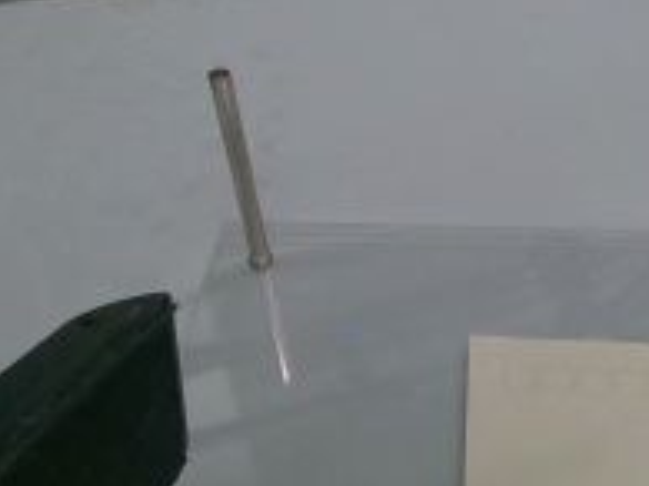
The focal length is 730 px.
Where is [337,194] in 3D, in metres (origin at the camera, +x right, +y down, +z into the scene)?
(0.006, -0.017, 0.266)

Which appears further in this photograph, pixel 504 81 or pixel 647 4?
pixel 647 4

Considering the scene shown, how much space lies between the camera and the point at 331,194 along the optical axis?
267 mm

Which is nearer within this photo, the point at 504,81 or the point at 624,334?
the point at 624,334

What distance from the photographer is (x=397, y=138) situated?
11.37 inches

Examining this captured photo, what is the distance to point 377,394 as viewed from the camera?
0.20m

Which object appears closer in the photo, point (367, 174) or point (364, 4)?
point (367, 174)

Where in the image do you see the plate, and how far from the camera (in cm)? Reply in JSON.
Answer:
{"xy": [391, 294], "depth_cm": 22.9}

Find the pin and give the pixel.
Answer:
(237, 164)

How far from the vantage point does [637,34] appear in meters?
0.33

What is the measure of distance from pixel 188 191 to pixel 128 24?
5.40 inches

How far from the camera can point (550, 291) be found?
222mm

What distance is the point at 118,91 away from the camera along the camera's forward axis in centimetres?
32.9

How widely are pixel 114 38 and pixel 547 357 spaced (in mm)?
263

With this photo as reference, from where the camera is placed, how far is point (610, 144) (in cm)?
27.3

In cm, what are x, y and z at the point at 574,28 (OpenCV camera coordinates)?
(12.1, -10.4, 34.0)

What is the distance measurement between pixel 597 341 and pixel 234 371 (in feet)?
0.35

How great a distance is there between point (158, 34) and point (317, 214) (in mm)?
157

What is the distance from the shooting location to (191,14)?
37.7 cm
